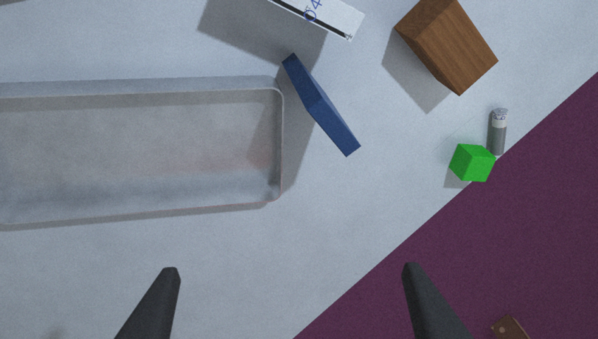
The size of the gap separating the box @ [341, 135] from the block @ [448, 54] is 8.0 cm.
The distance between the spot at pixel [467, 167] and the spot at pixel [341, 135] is 19.8 cm.
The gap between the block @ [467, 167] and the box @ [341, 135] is 16.1 cm.
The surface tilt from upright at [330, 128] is 90 deg.
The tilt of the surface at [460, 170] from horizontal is 90 deg.
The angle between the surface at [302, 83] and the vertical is 0 deg.
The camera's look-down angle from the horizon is 56 deg.
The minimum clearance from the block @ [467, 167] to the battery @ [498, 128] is 0.7 cm.
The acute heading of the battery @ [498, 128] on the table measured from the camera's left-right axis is 80 deg.
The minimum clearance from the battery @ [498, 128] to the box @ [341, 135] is 17.7 cm.
